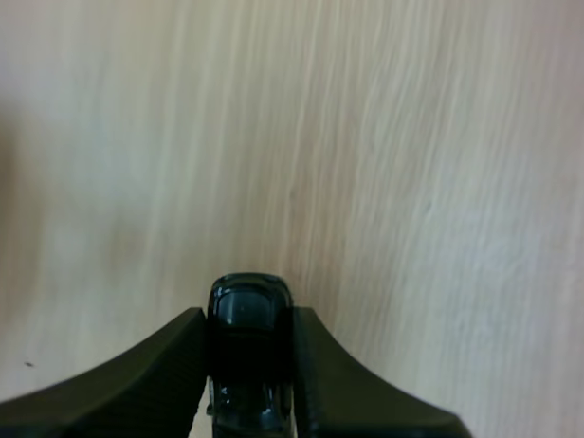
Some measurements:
I'd like the distance from the camera to the surface at (x=216, y=87). [cm] No need to be exact. Number only.
15
Relative to the camera, is the small dark car at (x=249, y=305) farther off than the surface at (x=74, y=370)?
No
Let me know whether the surface at (x=353, y=214) is farther from the camera than 30 cm.
No
The small dark car at (x=249, y=305) is how far from the surface at (x=326, y=332)? [cm] No need to be exact. Number only.
3
From where this photo was taken, how far away is the surface at (x=222, y=121)? [cm] No need to be exact. Number only.
15
